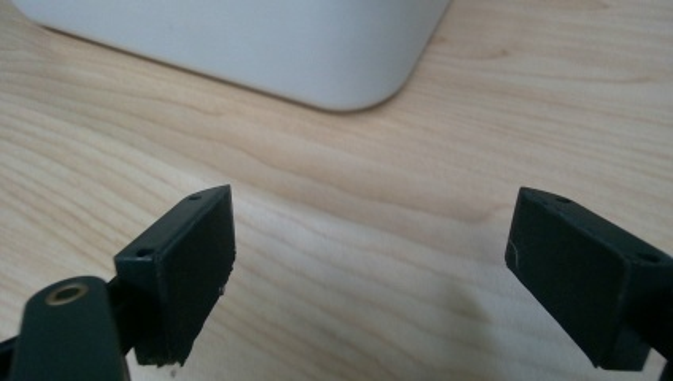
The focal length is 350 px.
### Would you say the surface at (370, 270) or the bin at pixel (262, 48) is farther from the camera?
The bin at pixel (262, 48).

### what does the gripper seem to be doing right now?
hovering open over the table, holding nothing

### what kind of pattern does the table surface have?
light wood grain

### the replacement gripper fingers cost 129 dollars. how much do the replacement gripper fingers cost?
they cost 129 dollars.

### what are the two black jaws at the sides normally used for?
they're used for gripping and picking things up.

